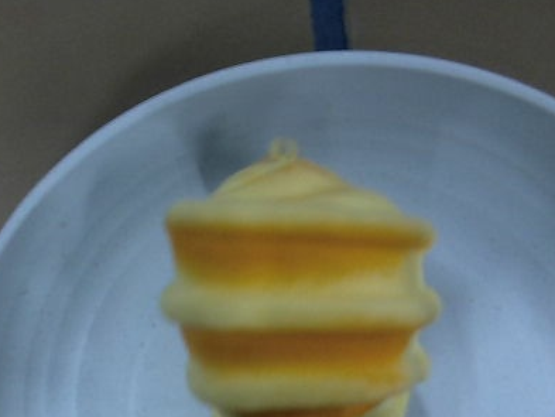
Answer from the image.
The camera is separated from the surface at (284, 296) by 12.7 cm.
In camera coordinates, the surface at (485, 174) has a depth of 17.7 cm.
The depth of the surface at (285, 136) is 17.0 cm.
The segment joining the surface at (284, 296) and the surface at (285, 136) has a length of 5.6 cm.
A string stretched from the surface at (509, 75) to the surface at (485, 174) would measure 2.5 cm.
